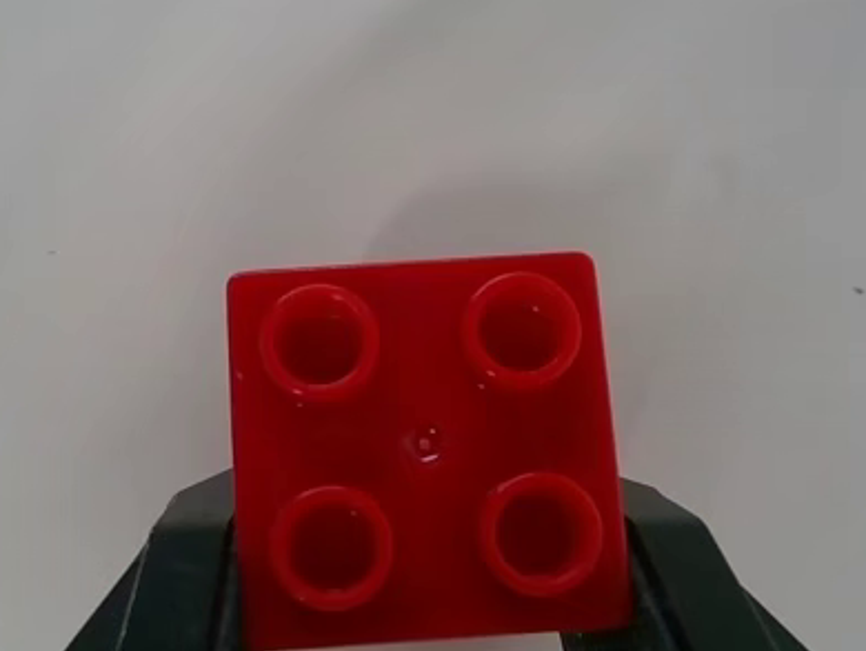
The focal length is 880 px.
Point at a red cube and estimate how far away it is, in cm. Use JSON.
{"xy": [427, 443], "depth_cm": 7.6}
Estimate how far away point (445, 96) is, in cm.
12.1
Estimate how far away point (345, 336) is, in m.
0.08
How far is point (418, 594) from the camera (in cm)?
7.4
